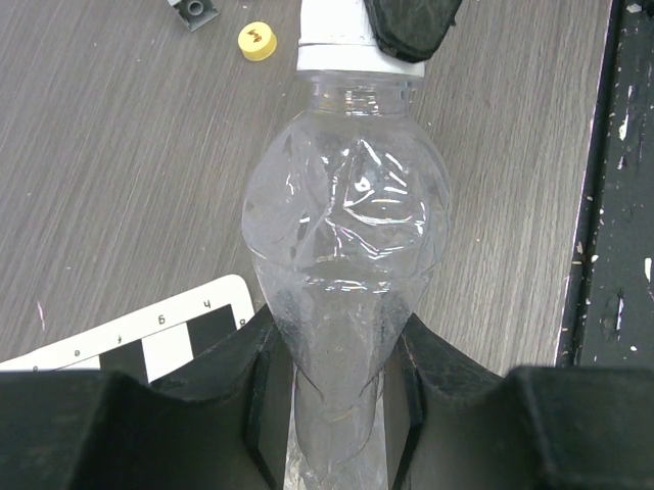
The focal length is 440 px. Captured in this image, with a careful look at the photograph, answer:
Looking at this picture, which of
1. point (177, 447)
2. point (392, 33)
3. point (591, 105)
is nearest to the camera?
point (177, 447)

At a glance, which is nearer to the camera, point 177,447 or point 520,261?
point 177,447

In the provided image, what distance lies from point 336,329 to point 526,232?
222mm

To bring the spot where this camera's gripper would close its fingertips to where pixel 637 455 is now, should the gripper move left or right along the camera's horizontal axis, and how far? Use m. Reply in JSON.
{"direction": "right", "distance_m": 0.019}

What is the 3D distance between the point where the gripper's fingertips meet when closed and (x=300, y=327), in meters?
0.050

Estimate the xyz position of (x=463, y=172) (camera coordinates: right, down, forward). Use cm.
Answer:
(9.4, -5.0, 30.0)

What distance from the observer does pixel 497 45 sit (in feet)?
1.044

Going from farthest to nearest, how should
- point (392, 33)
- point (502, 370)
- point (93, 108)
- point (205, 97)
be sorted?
1. point (93, 108)
2. point (205, 97)
3. point (502, 370)
4. point (392, 33)

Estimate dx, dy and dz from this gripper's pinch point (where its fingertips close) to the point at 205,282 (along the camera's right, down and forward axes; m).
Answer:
(-0.091, 0.009, 0.178)

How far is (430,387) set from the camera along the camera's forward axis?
67 millimetres

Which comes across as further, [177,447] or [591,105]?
[591,105]

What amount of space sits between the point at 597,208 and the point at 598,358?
0.305 ft

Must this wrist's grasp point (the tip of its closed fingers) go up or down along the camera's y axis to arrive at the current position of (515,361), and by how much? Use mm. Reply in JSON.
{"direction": "down", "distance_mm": 52}

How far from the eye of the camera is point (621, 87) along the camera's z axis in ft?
0.939

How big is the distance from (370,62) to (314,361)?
0.219ft

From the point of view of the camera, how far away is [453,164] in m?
0.303

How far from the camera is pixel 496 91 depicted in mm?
309

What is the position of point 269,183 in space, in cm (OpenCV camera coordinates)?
(-1.4, -1.5, 10.5)

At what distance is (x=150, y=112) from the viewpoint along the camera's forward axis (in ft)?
1.261

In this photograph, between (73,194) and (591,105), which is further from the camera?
(73,194)

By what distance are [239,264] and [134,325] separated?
0.092 metres

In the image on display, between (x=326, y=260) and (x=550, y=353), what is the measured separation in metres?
0.217

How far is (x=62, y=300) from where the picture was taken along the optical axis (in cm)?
35.5

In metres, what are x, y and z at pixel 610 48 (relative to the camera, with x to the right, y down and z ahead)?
(0.197, -0.137, 0.297)

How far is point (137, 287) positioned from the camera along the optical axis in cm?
34.1

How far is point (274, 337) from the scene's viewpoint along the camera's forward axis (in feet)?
0.333

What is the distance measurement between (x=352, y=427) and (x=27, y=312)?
1.168ft
